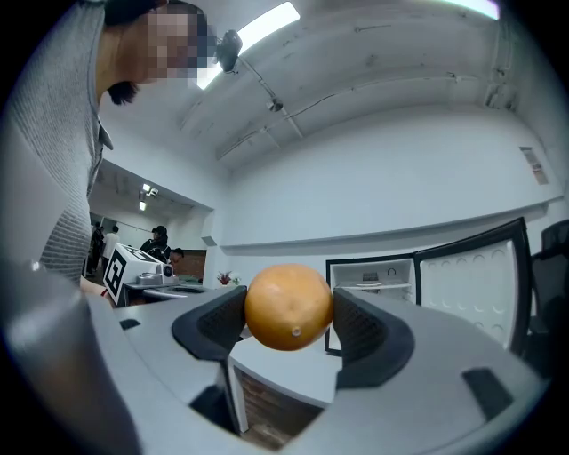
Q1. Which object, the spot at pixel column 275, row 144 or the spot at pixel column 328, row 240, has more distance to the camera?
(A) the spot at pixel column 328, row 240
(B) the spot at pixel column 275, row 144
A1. (B)

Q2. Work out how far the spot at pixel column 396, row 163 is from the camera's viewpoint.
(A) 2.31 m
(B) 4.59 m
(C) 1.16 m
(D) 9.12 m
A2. (C)

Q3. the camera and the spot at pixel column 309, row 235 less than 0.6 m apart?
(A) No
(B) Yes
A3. (A)

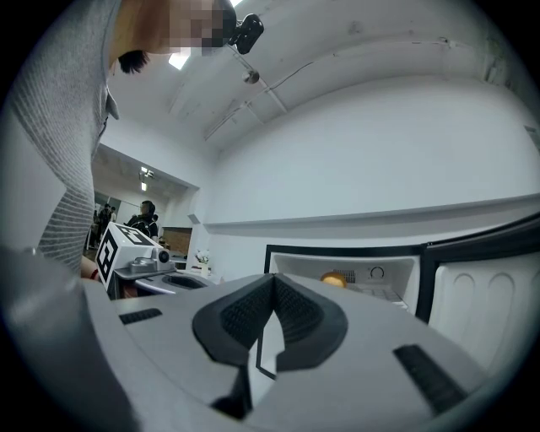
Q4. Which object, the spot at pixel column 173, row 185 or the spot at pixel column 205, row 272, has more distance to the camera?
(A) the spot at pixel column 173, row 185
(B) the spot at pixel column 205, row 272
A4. (A)

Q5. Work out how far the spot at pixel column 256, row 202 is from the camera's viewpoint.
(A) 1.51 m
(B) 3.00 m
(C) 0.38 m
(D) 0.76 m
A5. (A)

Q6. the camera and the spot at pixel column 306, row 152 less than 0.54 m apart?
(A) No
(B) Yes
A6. (A)

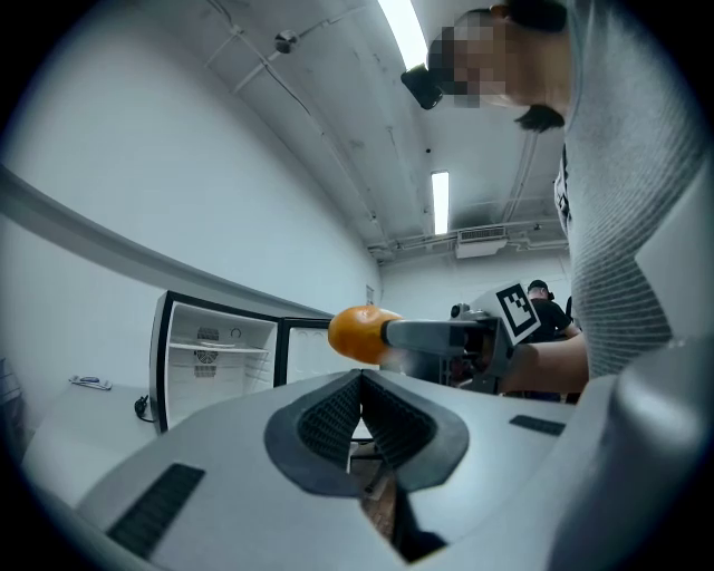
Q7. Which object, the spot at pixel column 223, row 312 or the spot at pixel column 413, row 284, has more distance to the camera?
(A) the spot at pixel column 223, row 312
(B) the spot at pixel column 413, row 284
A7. (B)

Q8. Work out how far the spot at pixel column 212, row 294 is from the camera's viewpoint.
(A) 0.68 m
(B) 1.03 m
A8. (B)

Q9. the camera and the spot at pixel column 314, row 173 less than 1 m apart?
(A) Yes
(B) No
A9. (B)

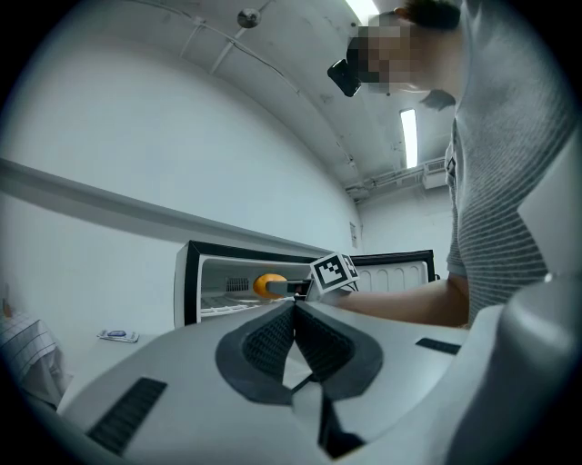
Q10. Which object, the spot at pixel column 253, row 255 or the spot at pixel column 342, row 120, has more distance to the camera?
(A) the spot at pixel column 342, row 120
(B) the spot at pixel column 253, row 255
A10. (A)

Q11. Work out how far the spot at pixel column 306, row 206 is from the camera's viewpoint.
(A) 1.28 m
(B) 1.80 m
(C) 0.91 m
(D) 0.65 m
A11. (B)

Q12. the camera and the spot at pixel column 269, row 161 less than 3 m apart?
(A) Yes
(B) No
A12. (A)

